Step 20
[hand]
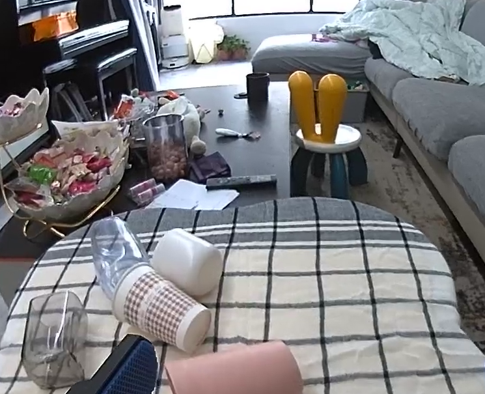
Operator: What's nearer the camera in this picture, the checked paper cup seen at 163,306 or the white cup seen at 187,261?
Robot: the checked paper cup
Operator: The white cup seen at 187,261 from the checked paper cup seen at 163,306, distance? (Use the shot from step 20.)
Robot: 7.3 cm
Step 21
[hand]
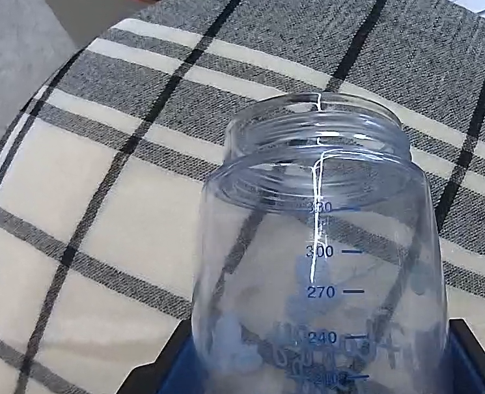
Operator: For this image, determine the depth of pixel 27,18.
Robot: 88.2 cm
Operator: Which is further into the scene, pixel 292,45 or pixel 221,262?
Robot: pixel 292,45
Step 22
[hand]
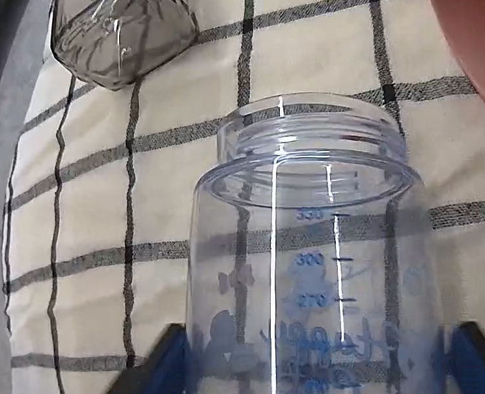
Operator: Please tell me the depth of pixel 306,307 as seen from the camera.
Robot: 8.3 cm
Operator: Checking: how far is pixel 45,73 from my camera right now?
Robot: 25.0 cm
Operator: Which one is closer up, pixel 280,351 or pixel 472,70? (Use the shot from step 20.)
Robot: pixel 280,351
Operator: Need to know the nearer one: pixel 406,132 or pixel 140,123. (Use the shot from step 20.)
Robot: pixel 140,123
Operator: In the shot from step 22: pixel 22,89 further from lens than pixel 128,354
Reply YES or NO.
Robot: YES
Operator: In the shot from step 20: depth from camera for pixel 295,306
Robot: 44.0 cm
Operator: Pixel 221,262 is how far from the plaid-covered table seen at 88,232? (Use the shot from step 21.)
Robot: 8.2 cm
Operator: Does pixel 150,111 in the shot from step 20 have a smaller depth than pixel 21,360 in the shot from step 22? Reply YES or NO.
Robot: NO
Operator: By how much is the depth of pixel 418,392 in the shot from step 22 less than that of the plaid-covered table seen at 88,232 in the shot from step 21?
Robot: 7.4 cm
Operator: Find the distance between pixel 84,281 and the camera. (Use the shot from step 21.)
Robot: 15.0 cm
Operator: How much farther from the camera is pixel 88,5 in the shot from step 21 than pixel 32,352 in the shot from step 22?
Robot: 16.3 cm
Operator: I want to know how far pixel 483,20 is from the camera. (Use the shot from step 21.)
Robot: 16.2 cm
